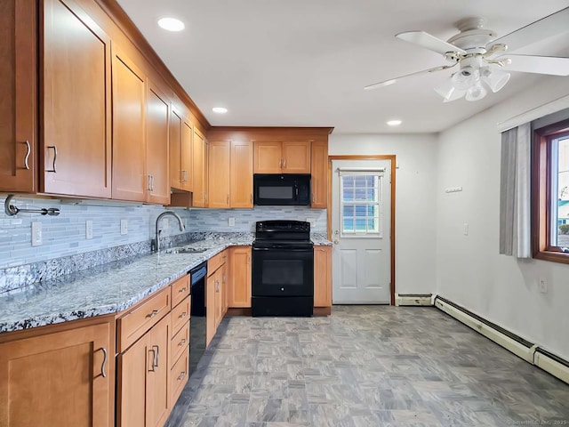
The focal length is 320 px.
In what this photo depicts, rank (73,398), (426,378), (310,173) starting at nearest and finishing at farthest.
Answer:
1. (73,398)
2. (426,378)
3. (310,173)

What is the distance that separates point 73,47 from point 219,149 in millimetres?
2755

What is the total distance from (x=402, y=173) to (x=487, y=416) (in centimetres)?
302

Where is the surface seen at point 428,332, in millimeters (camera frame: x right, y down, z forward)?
(1511, 1242, 3301)

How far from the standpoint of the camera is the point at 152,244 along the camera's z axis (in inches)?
115

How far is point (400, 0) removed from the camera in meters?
1.57

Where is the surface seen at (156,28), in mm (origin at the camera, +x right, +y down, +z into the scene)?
(-736, -1070, 1821)

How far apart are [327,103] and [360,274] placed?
238 centimetres

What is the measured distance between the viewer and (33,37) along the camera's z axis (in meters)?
1.11

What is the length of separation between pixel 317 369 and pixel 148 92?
2.36 meters

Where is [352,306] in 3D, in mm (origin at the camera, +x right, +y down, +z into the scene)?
(922, 1259, 4277)

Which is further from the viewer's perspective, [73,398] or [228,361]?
[228,361]

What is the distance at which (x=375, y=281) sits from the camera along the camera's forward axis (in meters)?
4.35

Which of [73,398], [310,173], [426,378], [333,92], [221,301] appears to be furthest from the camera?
[310,173]

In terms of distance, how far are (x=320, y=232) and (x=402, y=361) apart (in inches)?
79.5

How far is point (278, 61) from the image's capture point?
87.2 inches

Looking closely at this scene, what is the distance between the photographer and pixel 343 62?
87.6 inches

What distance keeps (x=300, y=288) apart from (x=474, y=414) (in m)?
2.11

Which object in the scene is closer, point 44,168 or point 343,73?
point 44,168

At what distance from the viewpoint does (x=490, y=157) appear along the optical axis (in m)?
3.18

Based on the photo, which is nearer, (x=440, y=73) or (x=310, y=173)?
(x=440, y=73)

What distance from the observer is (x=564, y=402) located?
6.72 feet

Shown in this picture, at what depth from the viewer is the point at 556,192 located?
260 centimetres
